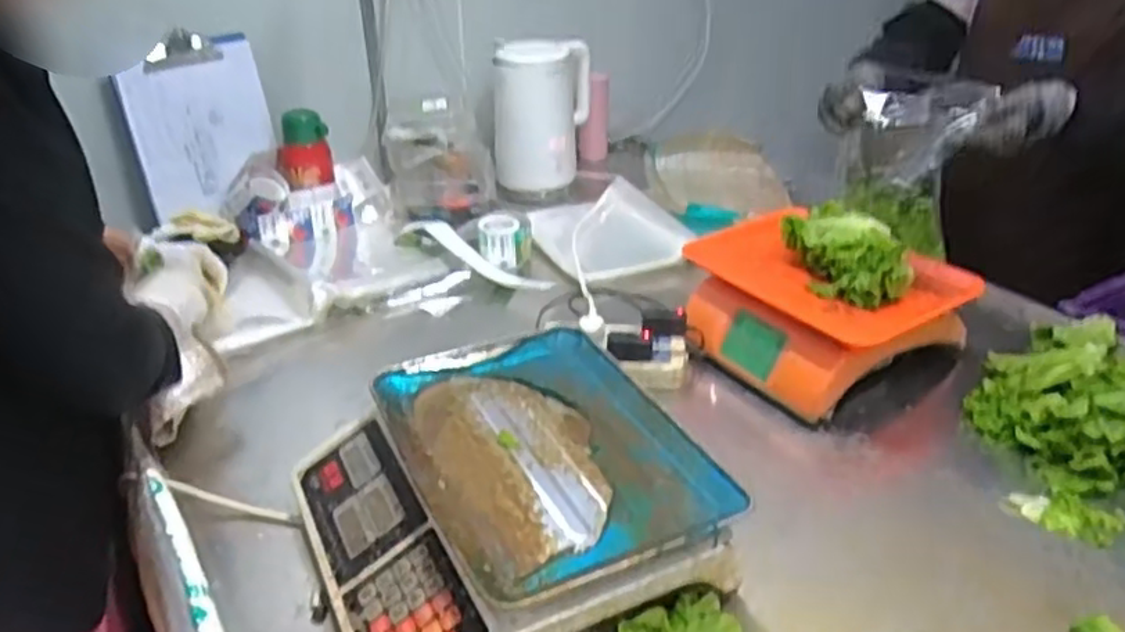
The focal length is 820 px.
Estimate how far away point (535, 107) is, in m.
1.413
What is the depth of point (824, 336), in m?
0.957
